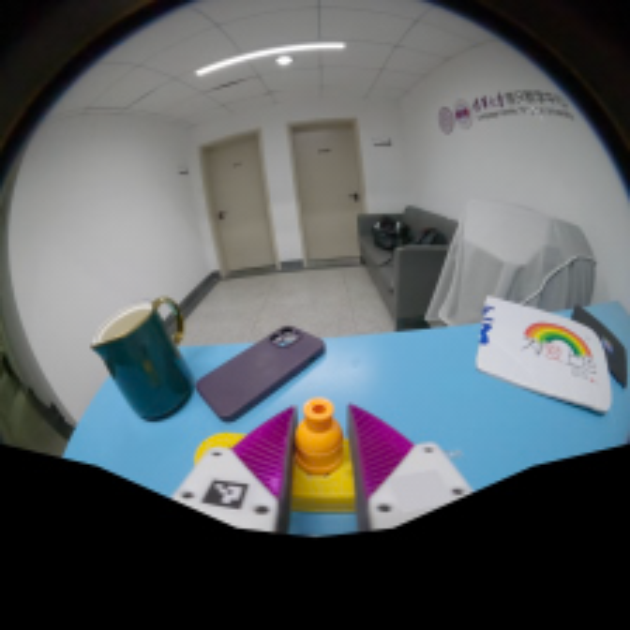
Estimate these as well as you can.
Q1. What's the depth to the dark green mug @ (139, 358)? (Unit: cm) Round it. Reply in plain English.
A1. 20cm or so.

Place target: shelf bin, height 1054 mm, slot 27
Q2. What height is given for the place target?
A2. 1054 mm

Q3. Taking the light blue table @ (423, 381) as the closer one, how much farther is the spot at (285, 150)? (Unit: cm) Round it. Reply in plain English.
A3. Just about 241cm.

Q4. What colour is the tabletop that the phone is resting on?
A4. Light blue

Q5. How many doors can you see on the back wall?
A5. Two

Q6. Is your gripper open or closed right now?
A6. Open, around an orange object

